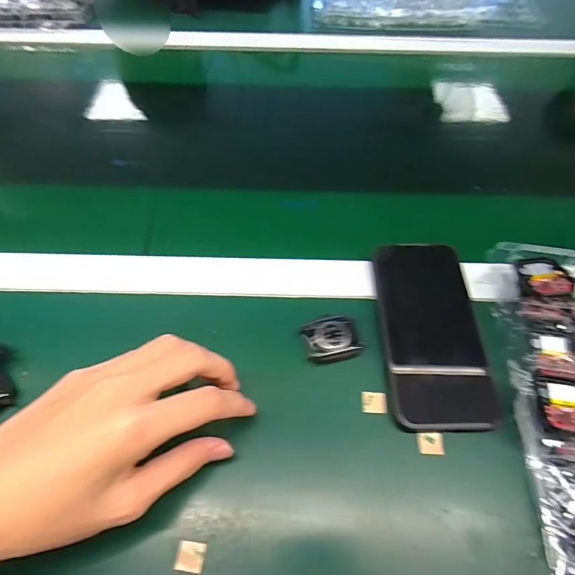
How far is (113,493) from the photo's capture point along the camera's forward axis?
0.210 m

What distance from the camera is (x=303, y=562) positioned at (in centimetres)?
24.4

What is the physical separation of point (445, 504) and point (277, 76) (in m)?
0.838

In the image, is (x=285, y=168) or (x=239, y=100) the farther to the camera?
(x=285, y=168)

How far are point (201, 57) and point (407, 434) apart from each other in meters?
0.827

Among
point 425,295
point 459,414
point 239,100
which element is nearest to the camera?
point 459,414

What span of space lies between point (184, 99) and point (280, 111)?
0.710 ft

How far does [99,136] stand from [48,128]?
0.327 feet

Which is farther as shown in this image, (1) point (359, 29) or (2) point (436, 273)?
(1) point (359, 29)

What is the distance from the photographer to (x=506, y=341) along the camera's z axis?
310mm

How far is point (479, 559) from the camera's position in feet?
0.795

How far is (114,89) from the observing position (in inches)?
32.88

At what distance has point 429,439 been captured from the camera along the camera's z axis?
0.928 feet

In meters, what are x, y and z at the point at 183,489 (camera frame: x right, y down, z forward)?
(-0.073, 0.141, 0.277)

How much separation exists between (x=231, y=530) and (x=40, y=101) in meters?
0.884

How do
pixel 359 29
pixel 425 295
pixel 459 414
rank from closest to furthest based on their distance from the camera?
pixel 459 414 < pixel 425 295 < pixel 359 29

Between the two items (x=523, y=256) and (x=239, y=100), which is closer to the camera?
(x=523, y=256)

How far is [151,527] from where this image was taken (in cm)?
27.0

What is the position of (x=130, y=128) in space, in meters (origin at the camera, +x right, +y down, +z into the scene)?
(-0.361, -0.365, 0.910)

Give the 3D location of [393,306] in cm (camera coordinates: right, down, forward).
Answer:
(8.9, 1.6, 32.9)

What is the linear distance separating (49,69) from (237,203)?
48.7 cm

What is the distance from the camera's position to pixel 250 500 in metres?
0.263

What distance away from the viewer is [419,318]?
32.1 cm
